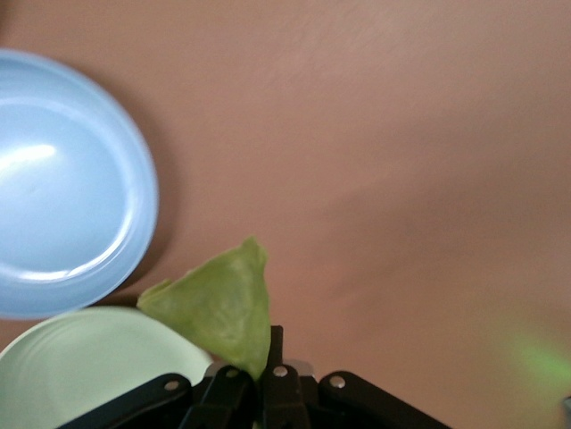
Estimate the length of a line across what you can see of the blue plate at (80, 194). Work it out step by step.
Actual span ≈ 17.4 cm
Opposite edges: (78, 73), (78, 307)
Span in pixels = 307 - 73 = 234 px
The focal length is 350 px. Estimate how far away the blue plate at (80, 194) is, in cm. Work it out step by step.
Distance = focal length · actual span / span in pixels = 350 · 17.4 / 234 = 26.0 cm
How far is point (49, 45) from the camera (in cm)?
25.0
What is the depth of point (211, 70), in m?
0.271
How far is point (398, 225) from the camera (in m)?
0.324
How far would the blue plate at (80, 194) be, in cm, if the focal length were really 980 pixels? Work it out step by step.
Distance = focal length · actual span / span in pixels = 980 · 17.4 / 234 = 72.9 cm
